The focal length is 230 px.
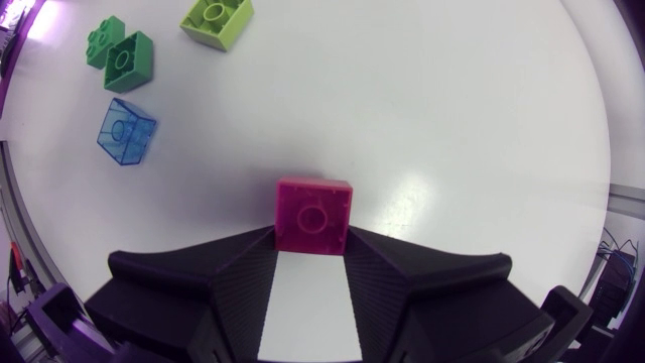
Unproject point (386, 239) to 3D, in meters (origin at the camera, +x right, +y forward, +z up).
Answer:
(0.024, 0.071, -0.023)

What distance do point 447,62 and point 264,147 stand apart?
0.137 metres

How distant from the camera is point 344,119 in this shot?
126 millimetres

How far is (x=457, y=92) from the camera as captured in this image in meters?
0.129

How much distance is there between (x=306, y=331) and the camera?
5.25 inches

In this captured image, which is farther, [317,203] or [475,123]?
[475,123]

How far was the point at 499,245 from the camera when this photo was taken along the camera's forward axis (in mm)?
139

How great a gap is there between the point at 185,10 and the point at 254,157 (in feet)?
0.404

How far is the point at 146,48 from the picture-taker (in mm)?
105

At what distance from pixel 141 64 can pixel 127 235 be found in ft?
0.395

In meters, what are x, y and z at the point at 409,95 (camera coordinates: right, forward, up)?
(0.059, 0.127, 0.046)

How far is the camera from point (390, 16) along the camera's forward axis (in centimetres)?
12.4

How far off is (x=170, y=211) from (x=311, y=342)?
0.135 meters

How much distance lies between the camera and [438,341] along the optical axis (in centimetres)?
2.8

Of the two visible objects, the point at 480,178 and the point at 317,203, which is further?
the point at 480,178

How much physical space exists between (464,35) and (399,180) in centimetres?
12.9

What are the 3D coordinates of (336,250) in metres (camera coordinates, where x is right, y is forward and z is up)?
(0.010, 0.094, -0.035)

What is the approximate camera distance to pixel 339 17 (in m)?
0.123

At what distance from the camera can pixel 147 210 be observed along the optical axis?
12.3cm

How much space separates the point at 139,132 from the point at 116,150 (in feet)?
0.066
